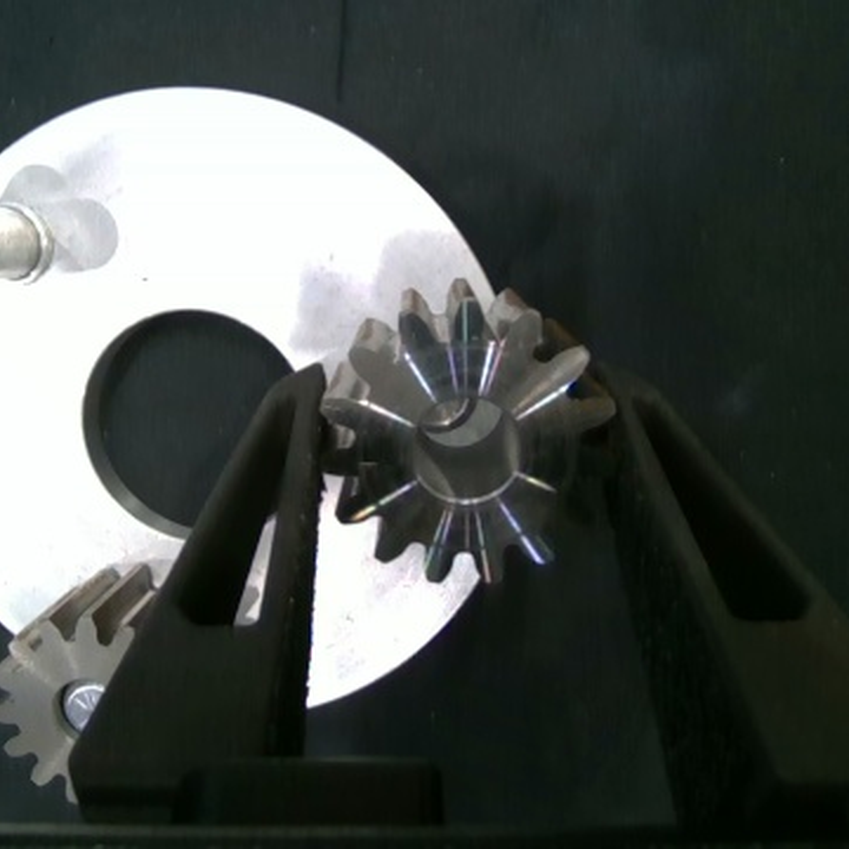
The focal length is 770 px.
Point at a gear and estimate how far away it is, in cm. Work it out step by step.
Location: (456, 413)
Edge pixels: (407, 546), (516, 297)
Apparent size = sqrt((516 - 407)^2 + (546 - 297)^2) = 272 px
Real size: about 3.9 cm
Distance = focal length * real size / apparent size = 770 * 3.9 / 272 = 11.0 cm
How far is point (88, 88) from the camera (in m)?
0.16
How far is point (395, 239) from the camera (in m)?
0.15
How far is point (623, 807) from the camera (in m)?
0.18
